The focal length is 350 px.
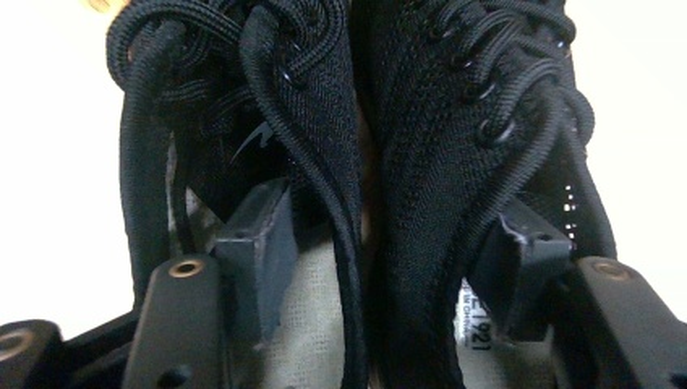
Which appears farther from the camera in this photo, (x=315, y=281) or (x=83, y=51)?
(x=83, y=51)

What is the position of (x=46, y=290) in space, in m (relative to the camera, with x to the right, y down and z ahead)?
(-0.151, 0.049, 0.177)

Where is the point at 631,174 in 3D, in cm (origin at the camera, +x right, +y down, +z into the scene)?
(15.7, -1.1, 19.1)

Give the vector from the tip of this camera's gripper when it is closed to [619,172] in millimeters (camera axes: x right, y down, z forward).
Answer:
(141, -20, 77)

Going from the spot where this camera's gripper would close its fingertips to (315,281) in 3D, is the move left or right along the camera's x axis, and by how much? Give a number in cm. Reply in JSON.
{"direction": "left", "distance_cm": 2.1}

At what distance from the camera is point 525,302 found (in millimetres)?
74

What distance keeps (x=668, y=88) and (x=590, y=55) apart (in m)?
0.047

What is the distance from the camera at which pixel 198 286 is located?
0.063 metres

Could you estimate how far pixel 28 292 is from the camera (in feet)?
0.578

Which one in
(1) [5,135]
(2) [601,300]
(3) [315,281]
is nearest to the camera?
(2) [601,300]

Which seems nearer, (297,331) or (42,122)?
(297,331)

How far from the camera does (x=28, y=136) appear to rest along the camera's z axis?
18.3 cm

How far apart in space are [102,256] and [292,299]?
0.368 feet

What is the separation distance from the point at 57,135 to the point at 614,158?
0.300m

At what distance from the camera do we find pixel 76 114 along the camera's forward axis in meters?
0.185

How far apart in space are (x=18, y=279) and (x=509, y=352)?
0.232 metres

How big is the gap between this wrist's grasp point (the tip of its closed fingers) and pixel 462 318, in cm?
6.5

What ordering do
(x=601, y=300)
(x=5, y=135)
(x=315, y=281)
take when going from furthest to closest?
(x=5, y=135)
(x=315, y=281)
(x=601, y=300)

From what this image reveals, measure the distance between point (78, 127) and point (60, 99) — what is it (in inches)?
0.71

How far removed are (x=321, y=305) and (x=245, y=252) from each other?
0.256ft

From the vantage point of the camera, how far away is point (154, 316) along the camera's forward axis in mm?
56

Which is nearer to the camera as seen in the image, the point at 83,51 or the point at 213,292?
the point at 213,292

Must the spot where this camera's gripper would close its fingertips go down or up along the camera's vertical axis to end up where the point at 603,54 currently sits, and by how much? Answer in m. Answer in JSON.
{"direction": "up", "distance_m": 0.087}

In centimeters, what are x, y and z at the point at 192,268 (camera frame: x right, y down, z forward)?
(-3.0, 1.5, 7.0)

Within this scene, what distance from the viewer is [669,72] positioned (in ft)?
0.646

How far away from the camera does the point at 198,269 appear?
0.069m

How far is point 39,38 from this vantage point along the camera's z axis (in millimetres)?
188
